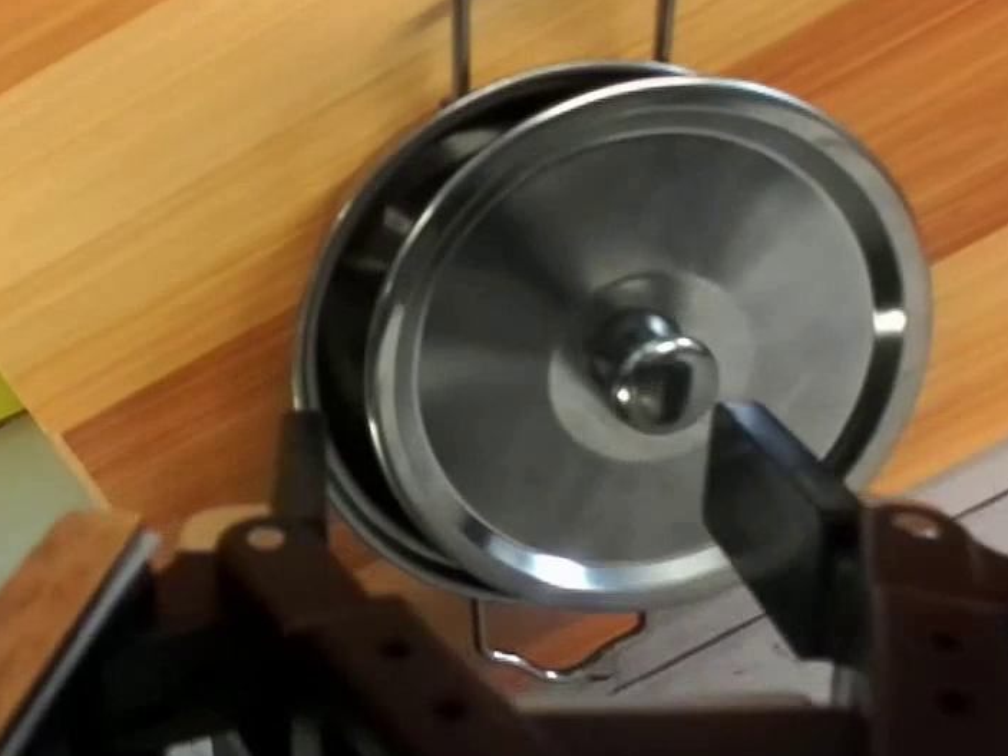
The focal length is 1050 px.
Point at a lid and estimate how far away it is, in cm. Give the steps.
Location: (661, 266)
Edges: (409, 507), (879, 167)
Span in the image = sqrt((879 - 409)**2 + (507 - 167)**2) = 580 px
Physical span ~ 9.5 cm
Depth = focal length * physical span / span in the image = 1050 * 9.5 / 580 = 17.2 cm
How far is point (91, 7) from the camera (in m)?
0.180
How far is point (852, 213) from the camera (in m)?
0.174
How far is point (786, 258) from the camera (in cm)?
17.5
